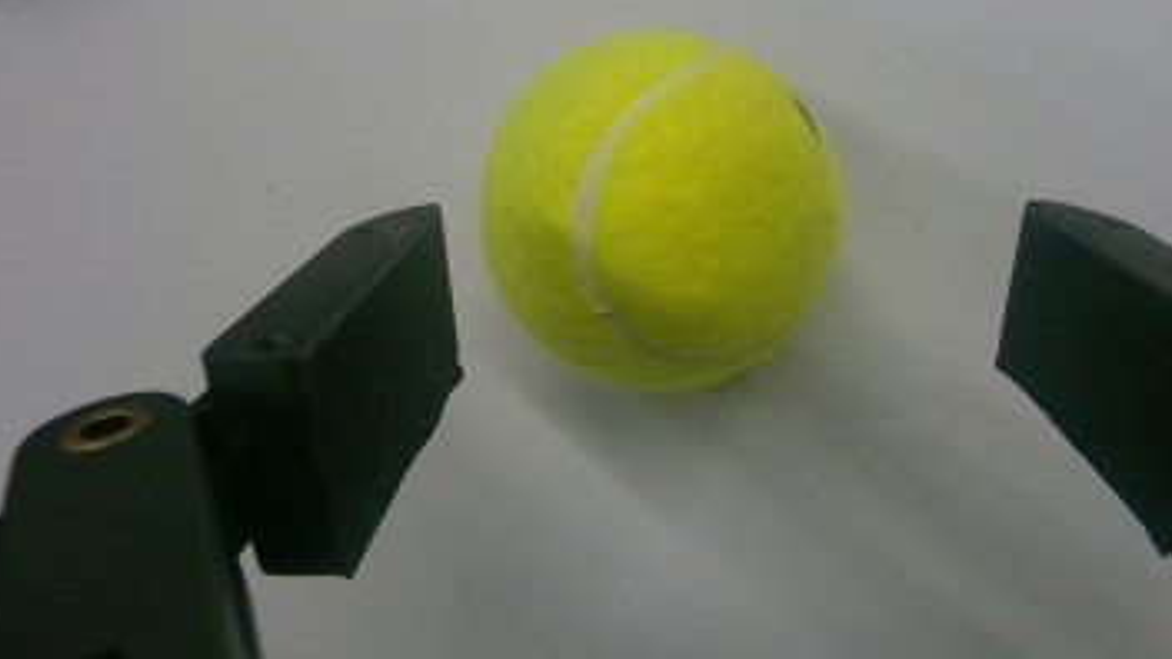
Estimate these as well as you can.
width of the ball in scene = 61 millimeters.
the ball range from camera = 105 millimeters.
